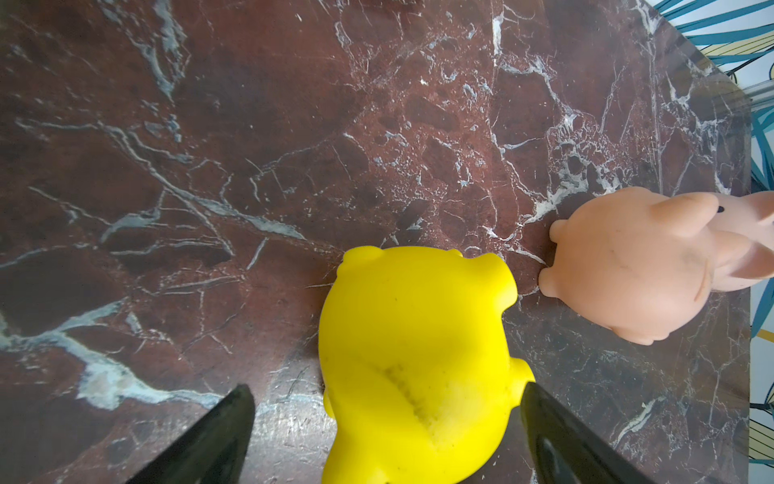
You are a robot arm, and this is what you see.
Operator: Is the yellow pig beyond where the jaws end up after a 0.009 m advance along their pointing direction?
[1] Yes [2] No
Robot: 1
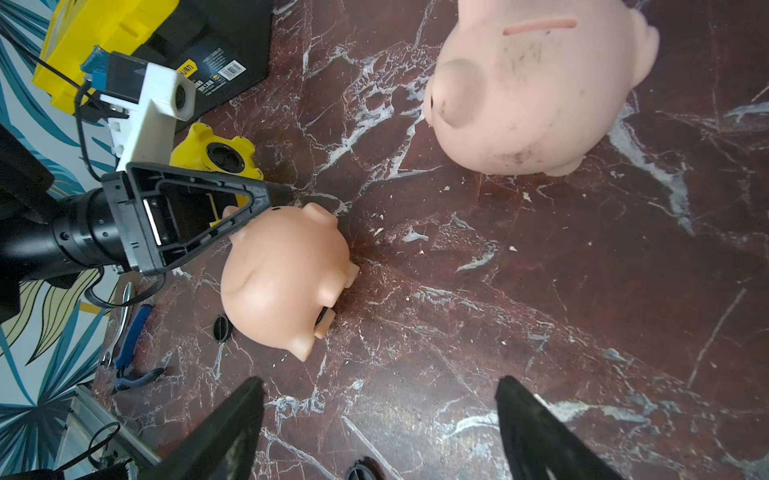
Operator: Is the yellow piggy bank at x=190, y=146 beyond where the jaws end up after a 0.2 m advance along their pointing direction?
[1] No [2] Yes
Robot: 2
